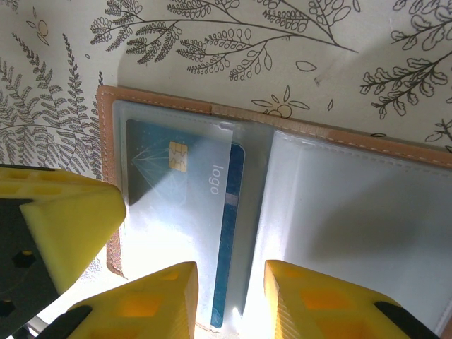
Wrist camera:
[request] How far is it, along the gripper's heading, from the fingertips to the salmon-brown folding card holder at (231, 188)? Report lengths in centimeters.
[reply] 2.5
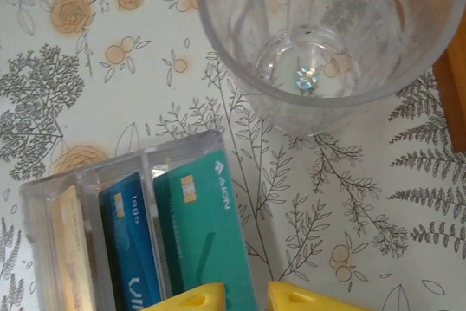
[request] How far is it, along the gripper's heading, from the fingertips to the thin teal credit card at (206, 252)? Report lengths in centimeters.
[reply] 3.8
